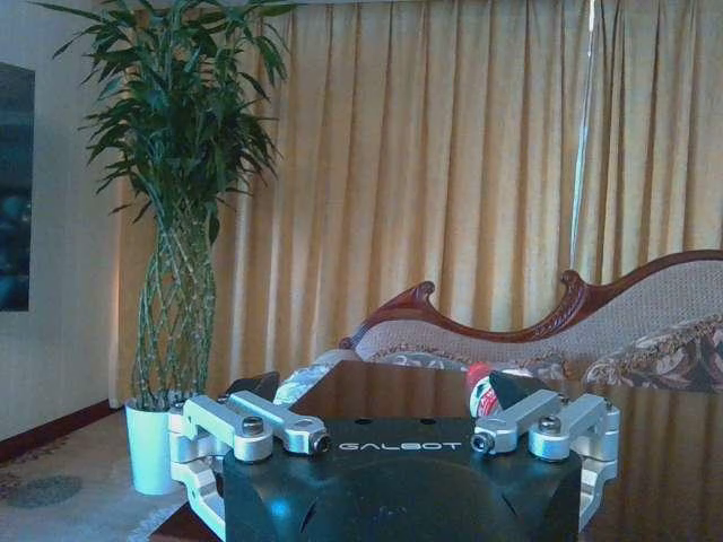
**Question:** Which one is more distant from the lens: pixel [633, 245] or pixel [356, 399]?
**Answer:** Pixel [633, 245]

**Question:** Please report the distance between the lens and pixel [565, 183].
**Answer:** About 2.19 meters

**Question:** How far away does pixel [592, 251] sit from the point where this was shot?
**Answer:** About 2.18 meters

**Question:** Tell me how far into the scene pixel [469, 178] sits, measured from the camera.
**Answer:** About 2.27 meters

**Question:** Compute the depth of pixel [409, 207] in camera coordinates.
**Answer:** About 2.32 meters

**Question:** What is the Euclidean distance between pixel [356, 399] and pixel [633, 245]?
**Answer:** About 2.19 meters

